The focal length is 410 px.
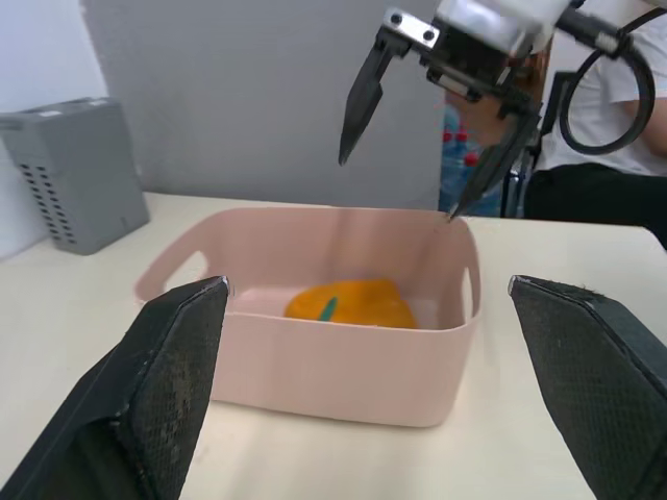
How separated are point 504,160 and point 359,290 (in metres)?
0.187

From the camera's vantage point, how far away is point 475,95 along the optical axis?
23.9 centimetres

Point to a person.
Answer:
(614, 125)

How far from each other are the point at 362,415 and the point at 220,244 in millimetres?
210

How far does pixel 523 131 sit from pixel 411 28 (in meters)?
0.083

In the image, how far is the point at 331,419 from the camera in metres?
0.291

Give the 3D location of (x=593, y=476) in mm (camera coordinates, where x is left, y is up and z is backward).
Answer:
(-45, -39, -70)

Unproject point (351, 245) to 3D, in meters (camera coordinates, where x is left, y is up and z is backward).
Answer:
(-0.016, 0.003, -0.389)

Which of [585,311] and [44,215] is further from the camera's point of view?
[44,215]

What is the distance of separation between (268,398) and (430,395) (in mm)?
113

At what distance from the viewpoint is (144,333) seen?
0.222ft

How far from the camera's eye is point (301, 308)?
13.88 inches

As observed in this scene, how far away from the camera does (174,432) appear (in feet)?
0.223

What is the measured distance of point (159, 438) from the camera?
0.206 feet

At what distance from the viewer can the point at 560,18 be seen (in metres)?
0.209

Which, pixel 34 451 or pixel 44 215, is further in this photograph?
pixel 44 215

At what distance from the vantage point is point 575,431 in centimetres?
7.6

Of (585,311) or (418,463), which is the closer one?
(585,311)
